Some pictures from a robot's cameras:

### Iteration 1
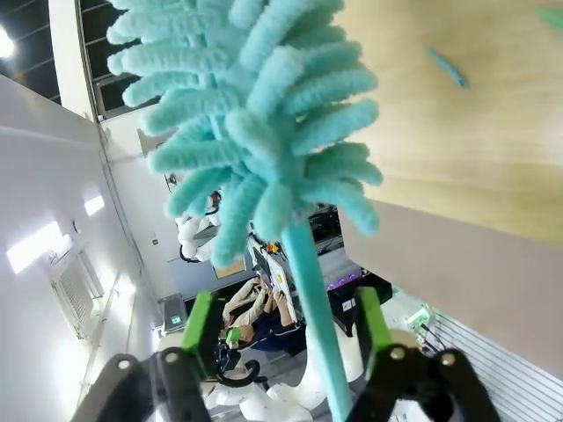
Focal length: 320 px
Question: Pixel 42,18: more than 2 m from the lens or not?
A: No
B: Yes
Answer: B

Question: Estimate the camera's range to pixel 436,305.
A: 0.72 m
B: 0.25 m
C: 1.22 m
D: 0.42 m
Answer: A

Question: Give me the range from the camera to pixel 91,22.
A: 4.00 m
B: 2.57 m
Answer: A


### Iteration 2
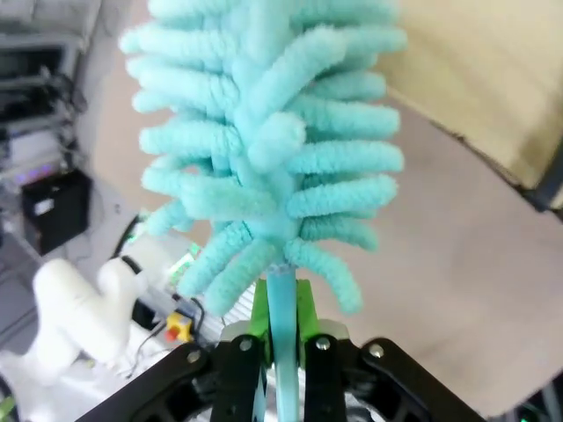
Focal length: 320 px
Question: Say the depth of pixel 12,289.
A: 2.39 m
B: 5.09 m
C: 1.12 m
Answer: A

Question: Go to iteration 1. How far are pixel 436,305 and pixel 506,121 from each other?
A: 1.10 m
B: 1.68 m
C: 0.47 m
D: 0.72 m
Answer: D

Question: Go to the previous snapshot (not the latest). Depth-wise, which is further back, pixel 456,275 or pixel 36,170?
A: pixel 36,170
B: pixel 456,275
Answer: A

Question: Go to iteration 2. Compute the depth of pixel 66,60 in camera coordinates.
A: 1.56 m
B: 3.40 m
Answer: A

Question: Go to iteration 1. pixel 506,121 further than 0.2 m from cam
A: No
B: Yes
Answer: A

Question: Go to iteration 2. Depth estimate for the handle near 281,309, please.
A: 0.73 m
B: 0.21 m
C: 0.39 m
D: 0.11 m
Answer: D

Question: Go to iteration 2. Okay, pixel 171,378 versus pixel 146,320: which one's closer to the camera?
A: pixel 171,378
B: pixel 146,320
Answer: A

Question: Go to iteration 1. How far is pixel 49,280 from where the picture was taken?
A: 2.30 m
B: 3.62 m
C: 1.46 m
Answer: A

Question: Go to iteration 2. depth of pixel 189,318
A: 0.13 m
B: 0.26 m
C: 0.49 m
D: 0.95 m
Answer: D

